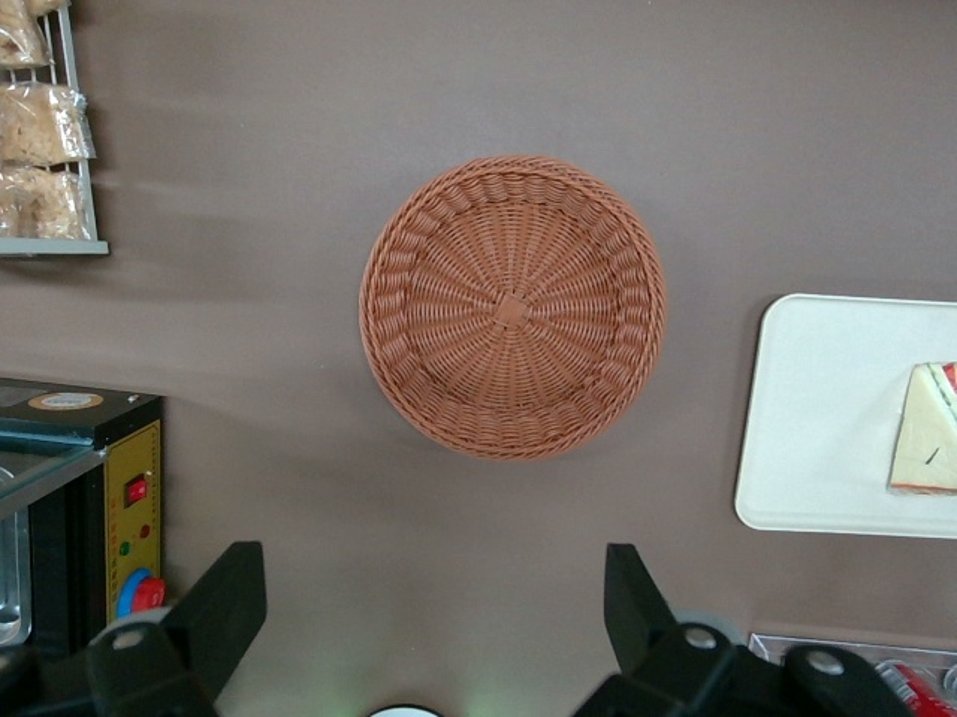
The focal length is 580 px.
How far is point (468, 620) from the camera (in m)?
0.68
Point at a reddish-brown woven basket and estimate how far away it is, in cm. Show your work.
Location: (513, 295)
Opposite edges: (361, 307), (664, 307)
Apparent span = 664 - 361 = 303 px
True span: about 29.0 cm
Distance from the camera = focal length * true span / apparent span = 580 * 29.0 / 303 = 55.5 cm
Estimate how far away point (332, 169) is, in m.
0.58
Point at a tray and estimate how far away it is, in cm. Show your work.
Location: (839, 357)
Opposite edges: (845, 532), (856, 297)
Apparent span = sqrt((856 - 845)^2 + (532 - 297)^2) = 235 px
True span: about 26.7 cm
Distance from the camera = focal length * true span / apparent span = 580 * 26.7 / 235 = 65.9 cm
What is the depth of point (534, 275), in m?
0.59
